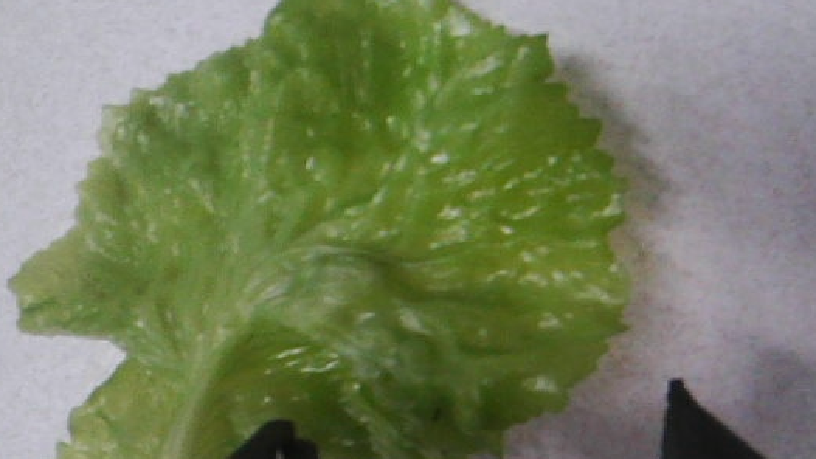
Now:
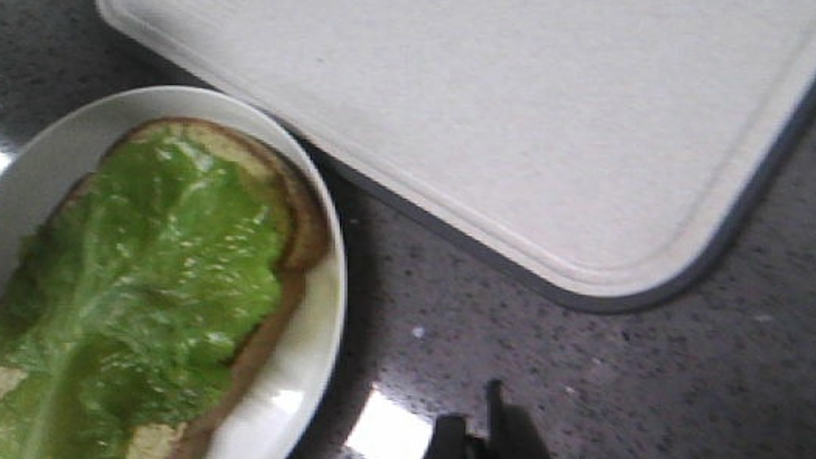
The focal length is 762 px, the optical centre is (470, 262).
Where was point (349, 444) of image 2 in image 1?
out of view
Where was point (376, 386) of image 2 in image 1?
out of view
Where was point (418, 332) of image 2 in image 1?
out of view
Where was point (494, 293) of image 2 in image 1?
out of view
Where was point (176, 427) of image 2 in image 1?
out of view
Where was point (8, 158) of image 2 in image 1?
out of view
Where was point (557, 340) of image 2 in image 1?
out of view
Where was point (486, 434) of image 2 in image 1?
on the gripper
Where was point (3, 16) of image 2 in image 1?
out of view
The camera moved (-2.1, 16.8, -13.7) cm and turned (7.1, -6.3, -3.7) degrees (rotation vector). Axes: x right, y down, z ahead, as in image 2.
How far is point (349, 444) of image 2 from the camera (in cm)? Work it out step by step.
Match in image 1: out of view, so can't triangulate
Depth ≈ 27.9 cm
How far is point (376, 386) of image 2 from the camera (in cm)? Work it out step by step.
Match in image 1: out of view, so can't triangulate
Depth ≈ 28.2 cm
